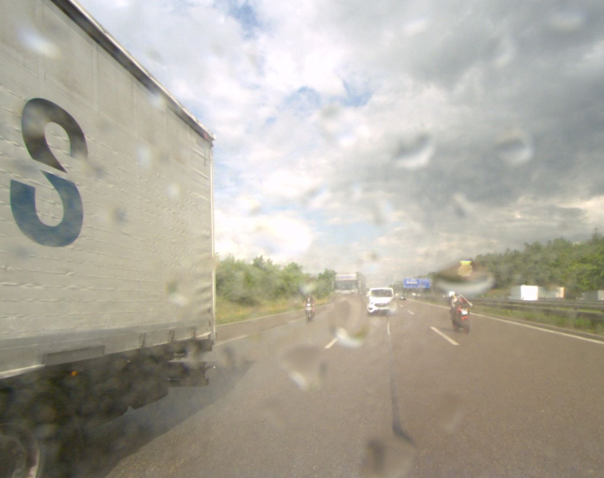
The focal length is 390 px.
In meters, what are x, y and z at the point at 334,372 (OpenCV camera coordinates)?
(0.68, 2.81, 8.07)

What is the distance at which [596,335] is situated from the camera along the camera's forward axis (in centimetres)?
1094

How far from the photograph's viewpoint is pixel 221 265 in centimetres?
4622

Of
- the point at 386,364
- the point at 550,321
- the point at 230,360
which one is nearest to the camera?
the point at 386,364

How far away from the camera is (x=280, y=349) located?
12231 mm

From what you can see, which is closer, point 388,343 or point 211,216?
point 211,216

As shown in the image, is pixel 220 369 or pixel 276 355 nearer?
pixel 220 369

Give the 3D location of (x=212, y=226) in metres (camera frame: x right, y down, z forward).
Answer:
(-1.22, -0.15, 6.09)

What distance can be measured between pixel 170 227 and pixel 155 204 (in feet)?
1.22

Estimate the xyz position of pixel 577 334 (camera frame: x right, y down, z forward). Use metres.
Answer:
(9.51, 3.21, 11.71)

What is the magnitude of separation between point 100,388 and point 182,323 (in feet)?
3.60

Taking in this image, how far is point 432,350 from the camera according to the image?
10013 millimetres

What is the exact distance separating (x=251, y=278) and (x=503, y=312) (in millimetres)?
32164

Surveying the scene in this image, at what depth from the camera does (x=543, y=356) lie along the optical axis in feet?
27.1

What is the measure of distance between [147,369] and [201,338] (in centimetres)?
95

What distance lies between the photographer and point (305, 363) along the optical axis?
9.38m

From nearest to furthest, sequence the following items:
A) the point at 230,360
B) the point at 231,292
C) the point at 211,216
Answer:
the point at 211,216, the point at 230,360, the point at 231,292

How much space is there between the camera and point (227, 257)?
1845 inches

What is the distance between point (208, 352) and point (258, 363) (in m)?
4.62

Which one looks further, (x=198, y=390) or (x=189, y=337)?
(x=198, y=390)

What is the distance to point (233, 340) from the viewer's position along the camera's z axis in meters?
15.4

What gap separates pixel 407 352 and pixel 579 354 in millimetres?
4368

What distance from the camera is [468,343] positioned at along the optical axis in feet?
36.1
